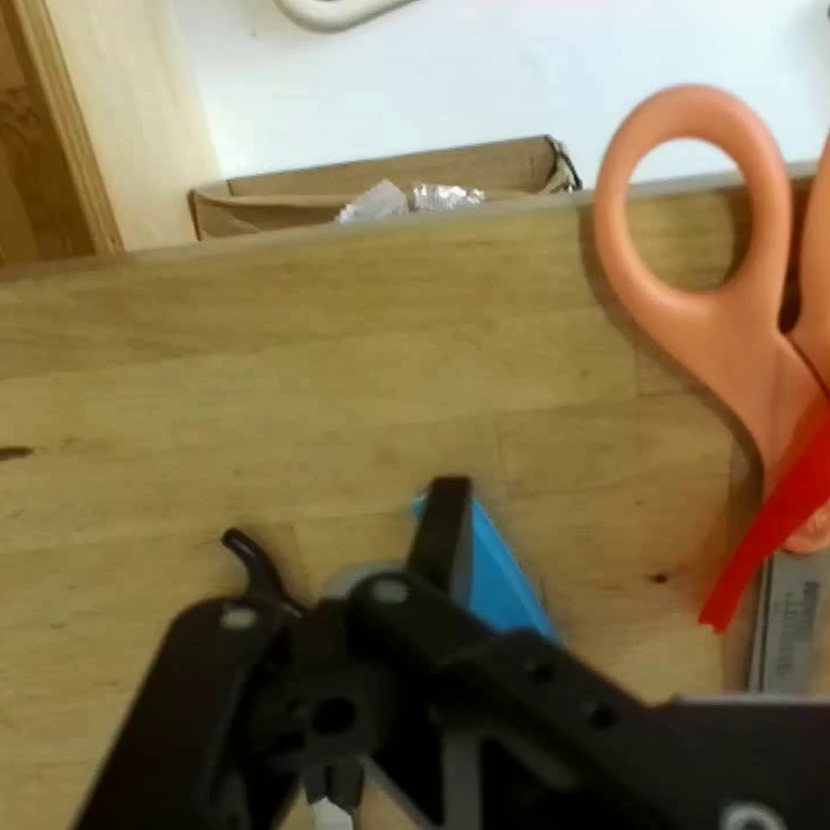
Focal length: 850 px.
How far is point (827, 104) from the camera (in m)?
0.351
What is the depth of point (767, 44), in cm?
34.2
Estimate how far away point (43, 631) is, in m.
0.230
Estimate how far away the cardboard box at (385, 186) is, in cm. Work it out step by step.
Real span ≈ 15.2 cm
Endpoints: (195, 213), (570, 161)
Span in pixels = √((570 − 195)² + (213 − 161)²) = 379 px
Distance from the camera = focal length × real span ÷ span in pixels = 850 × 15.2 ÷ 379 = 34.1 cm
